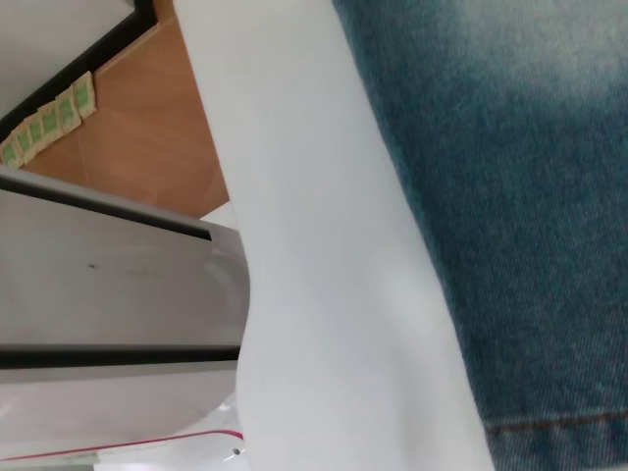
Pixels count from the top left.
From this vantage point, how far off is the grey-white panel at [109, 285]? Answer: 21.2 inches.
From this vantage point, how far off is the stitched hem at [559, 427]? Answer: 7.4 inches.
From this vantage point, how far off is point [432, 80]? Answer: 9.2 inches.
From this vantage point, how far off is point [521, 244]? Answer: 8.2 inches.
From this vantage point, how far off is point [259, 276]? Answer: 10.3 inches.
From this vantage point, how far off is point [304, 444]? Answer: 9.4 inches.
